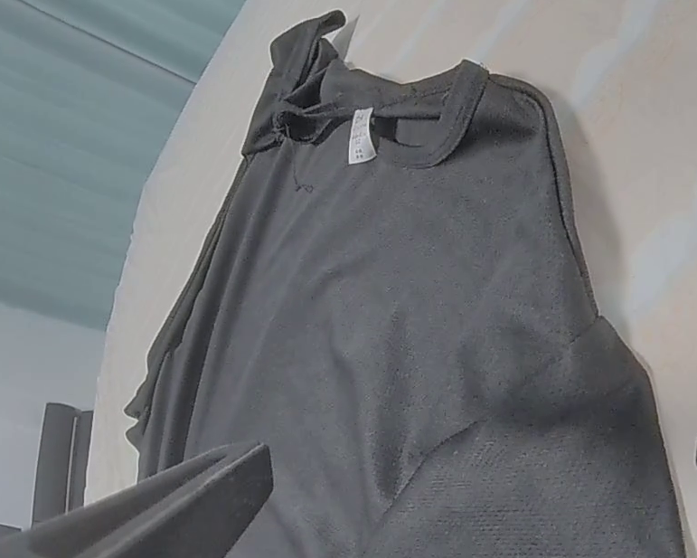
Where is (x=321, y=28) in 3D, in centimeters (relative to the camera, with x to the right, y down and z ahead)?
(-3.0, -20.2, 35.6)

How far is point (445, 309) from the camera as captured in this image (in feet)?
0.604

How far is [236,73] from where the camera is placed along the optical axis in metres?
0.799

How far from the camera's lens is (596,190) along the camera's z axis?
13.8cm

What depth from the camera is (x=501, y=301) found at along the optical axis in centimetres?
15.5

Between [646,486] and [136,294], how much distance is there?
996 millimetres

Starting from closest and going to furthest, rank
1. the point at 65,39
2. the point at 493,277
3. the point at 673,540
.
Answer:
the point at 673,540 → the point at 493,277 → the point at 65,39

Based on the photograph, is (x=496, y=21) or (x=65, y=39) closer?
(x=496, y=21)

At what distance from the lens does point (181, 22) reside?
1.509m

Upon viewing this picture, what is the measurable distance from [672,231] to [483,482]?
0.317ft

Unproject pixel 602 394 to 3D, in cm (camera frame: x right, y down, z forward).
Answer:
(6.9, 3.4, 11.7)

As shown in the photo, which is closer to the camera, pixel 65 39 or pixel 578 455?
pixel 578 455

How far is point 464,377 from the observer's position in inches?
6.34

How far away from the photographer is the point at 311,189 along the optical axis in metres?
0.329

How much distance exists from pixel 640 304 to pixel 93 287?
2688 mm

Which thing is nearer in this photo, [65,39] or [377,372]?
[377,372]

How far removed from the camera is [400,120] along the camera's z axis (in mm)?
249

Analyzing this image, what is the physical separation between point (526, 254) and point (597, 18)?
10.4 centimetres

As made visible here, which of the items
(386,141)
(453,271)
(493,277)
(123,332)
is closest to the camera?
(493,277)

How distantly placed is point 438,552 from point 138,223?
1425mm

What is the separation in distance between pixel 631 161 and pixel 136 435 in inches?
24.75

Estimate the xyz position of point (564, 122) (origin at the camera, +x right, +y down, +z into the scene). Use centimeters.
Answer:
(8.0, -5.8, 15.7)

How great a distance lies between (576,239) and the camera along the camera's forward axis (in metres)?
0.138
